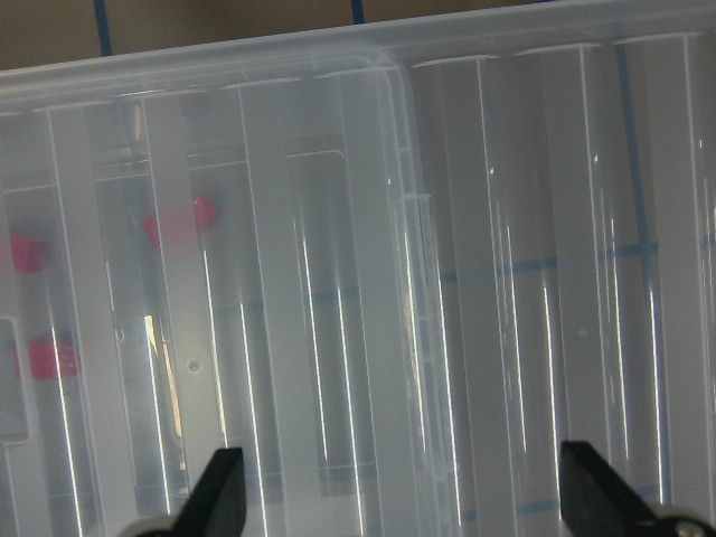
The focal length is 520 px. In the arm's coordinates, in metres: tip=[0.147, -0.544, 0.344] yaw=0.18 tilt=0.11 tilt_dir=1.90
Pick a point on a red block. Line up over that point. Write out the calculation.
Red block: at (28, 251)
Going straight down, the gripper lands at: (380, 327)
Error right in the picture ≈ -0.283 m
Error up in the picture ≈ 0.077 m
Picture right, in the arm's axes = (cos(yaw), sin(yaw)) = (cos(0.18), sin(0.18)) = (0.984, 0.179)
Picture up, in the arm's axes = (-sin(yaw), cos(yaw)) = (-0.179, 0.984)
Move = error right × picture right + error up × picture up = -0.283 × (0.984, 0.179) + 0.077 × (-0.179, 0.984) = (-0.292, 0.025) m
Goal = tip + move = (0.147, -0.544) + (-0.292, 0.025) = (-0.145, -0.519) m
Length of the move = √((-0.292)² + 0.025²) = 0.293 m
Lined up to begin with (within 0.02 m)? 0.293 ≥ 0.02, so no
